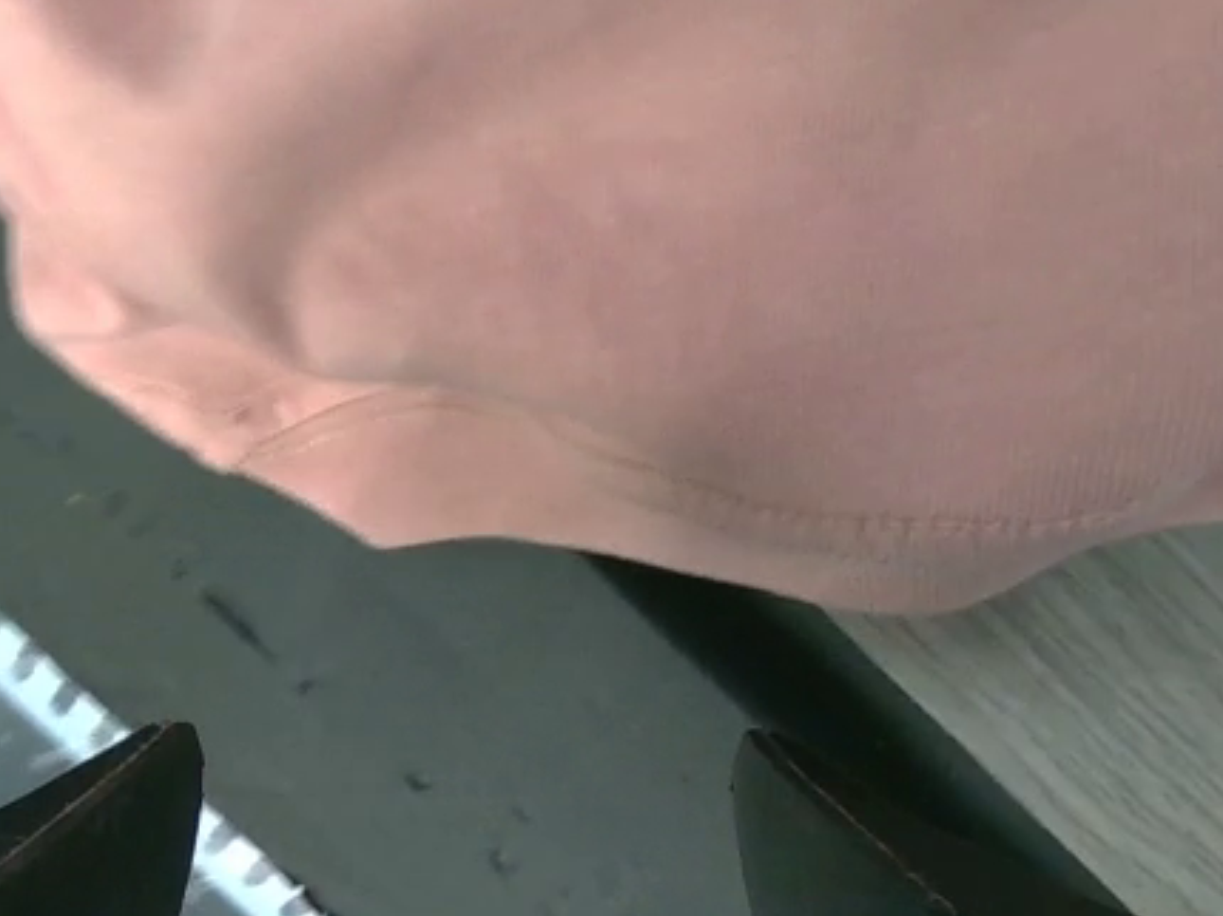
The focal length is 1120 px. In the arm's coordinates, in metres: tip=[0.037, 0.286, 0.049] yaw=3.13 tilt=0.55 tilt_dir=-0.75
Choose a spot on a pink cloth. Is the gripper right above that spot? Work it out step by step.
Pink cloth: pixel (499, 152)
Spot straight below the gripper: (555, 637)
Offset right in the image ~ 0.008 m, ignoring height (the point only appears left of the landing spot because of the viewpoint)
Offset up in the image ~ 0.076 m
Image right, in the arm's axes = (cos(yaw), sin(yaw)) = (cos(3.13), sin(3.13)) = (-1.000, 0.012)
Image up, in the arm's axes = (-sin(yaw), cos(yaw)) = (-0.012, -1.000)
Move = offset right * image right + offset up * image up = 0.008 * (-1.000, 0.012) + 0.076 * (-0.012, -1.000) = (-0.009, -0.076) m
Goal = tip + move = (0.037, 0.286) + (-0.009, -0.076) = (0.028, 0.210) m
Length of the move = sqrt((-0.009)**2 + (-0.076)**2) = 0.077 m
Lined up (within 0.02 m)? 0.077 >= 0.02, so no
